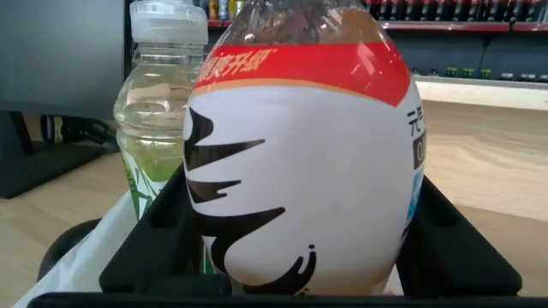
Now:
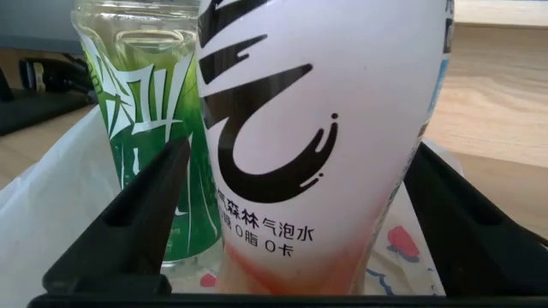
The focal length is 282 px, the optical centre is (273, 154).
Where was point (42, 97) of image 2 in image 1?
[60, 151]
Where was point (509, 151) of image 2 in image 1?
[498, 203]
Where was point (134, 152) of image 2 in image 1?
hidden
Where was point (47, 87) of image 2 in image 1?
[64, 138]
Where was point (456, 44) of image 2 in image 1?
[440, 106]
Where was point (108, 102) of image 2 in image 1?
[141, 199]
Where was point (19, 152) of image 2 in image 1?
[41, 209]
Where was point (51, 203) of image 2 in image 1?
[89, 284]
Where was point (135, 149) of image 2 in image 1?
hidden
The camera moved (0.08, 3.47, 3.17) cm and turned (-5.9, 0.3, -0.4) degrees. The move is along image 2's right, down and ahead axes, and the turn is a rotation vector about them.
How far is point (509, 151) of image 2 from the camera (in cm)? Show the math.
In image 1: (498, 203)
Lens distortion: small
With the camera's turn undone = (498, 203) rotated by (5.9, -0.3, 0.4) degrees = (493, 175)
Disparity in y = 175 - 151 = 24 px
Pixels from centre = 175 - 154 = 21 px
Depth = (focal length * move down - pixels from centre * move ahead) / disparity = (282 * 3.47 - 21 * 3.17) / 24 = (978.54 - 66.57) / 24 = 911.97 / 24 = 38.0 cm
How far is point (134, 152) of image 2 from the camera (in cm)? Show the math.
In image 1: hidden, so can't triangulate
Estimated depth: about 14.4 cm
